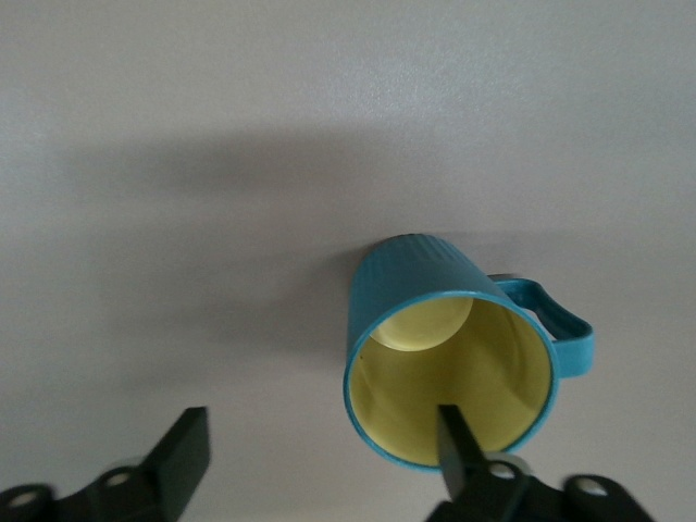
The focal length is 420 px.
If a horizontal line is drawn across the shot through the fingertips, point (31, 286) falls above it.
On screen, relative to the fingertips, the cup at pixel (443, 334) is higher.
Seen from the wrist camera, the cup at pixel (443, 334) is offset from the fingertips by 6.6 cm right.
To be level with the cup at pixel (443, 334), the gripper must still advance 8.7 cm.
